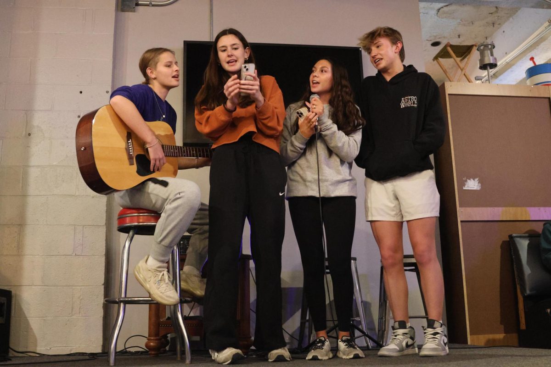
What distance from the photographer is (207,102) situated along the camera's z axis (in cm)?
220

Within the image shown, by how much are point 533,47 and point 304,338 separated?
191 inches

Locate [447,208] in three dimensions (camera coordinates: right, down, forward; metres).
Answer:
(1.17, 0.17, 3.39)

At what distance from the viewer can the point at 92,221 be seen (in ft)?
10.4

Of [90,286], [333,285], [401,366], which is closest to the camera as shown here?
[401,366]

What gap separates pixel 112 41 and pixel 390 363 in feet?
9.05

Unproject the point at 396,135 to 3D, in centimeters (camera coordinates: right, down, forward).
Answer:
(57, -23, 235)

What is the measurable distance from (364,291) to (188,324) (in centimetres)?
128

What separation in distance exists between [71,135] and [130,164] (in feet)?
4.75

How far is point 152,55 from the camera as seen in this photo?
251cm

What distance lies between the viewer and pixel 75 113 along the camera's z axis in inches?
129

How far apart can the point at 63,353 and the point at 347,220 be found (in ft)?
6.33

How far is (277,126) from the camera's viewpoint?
81.6 inches

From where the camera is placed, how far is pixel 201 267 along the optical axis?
2596mm

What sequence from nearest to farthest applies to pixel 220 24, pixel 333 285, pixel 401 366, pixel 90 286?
pixel 401 366, pixel 333 285, pixel 90 286, pixel 220 24

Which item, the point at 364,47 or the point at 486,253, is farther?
the point at 486,253

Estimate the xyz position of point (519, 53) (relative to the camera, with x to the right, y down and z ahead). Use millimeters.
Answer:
(3038, -1618, 6219)

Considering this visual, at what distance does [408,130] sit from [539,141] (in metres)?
1.75

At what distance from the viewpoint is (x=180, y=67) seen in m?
3.54

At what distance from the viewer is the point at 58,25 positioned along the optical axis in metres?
3.41

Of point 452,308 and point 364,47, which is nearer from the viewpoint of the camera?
point 364,47

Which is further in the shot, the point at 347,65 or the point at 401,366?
the point at 347,65

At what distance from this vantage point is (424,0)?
13.6ft
